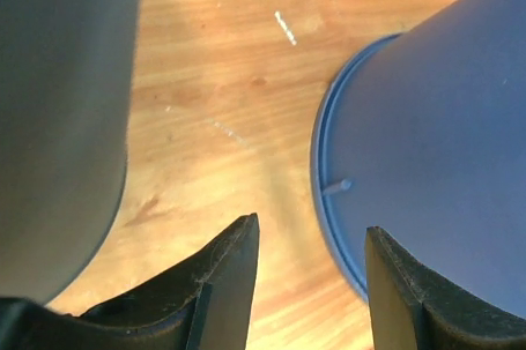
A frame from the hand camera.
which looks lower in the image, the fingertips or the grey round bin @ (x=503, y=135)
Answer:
the fingertips
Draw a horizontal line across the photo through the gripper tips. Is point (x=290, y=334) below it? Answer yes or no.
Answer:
yes
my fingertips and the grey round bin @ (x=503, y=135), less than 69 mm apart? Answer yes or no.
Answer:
no
